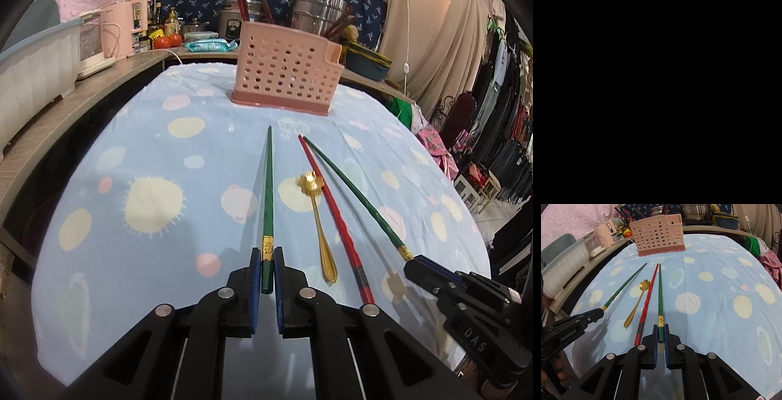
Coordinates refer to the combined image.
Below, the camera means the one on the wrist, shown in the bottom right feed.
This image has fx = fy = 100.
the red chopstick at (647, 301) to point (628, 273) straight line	15.1 centimetres
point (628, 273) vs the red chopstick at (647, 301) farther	Point (628, 273)
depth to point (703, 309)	15.5 centimetres
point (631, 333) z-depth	15.5 centimetres
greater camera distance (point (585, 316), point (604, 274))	Point (604, 274)
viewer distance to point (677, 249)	32.6 centimetres
